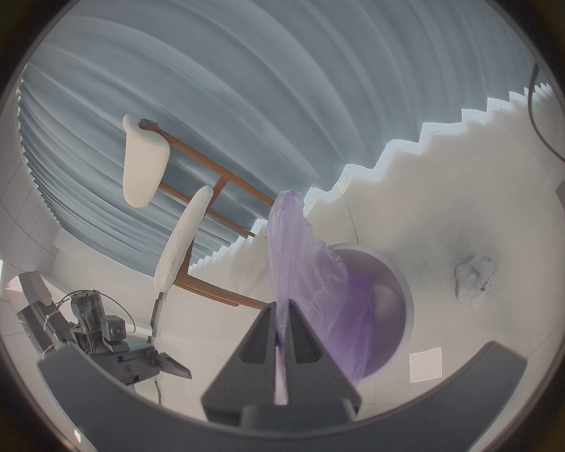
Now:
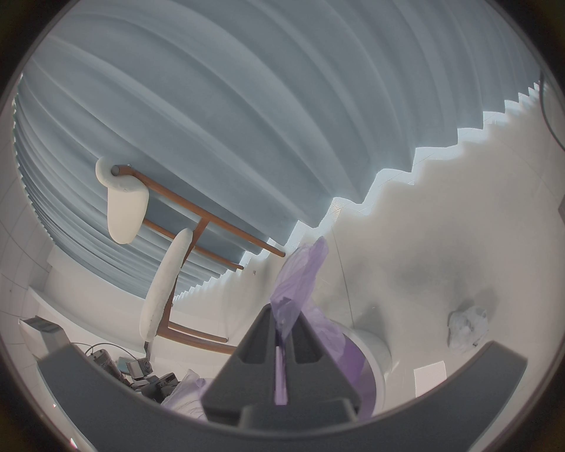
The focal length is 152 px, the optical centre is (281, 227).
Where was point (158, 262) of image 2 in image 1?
[169, 232]
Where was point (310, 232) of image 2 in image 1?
[323, 197]
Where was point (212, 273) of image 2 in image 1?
[223, 241]
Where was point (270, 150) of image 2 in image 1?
[291, 113]
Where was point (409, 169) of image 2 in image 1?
[416, 140]
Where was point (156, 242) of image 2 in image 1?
[171, 209]
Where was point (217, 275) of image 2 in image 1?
[228, 244]
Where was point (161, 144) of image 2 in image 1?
[186, 105]
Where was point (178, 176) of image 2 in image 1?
[201, 135]
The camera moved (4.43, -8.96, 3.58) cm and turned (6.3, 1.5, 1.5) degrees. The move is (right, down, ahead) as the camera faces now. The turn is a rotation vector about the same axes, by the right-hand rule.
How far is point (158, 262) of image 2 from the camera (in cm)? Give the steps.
Match in image 1: (169, 232)
Lens distortion: too large to triangulate
Depth ≈ 94.1 cm
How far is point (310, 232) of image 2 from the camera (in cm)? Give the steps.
Match in image 1: (323, 197)
Lens distortion: small
Without the rotation = (323, 197) rotated by (-6.3, -1.5, -1.5) degrees = (318, 213)
Shift in y = 213 − 232 = -19 px
Pixels from centre = 213 − 227 = -14 px
Depth = (focal length × move down − pixels from centre × move ahead) / shift = (152 × (-8.96) − (-14) × 3.58) / (-19) = (-1361.92 − (-50.12)) / (-19) = -1311.8 / (-19) = 69.0 cm
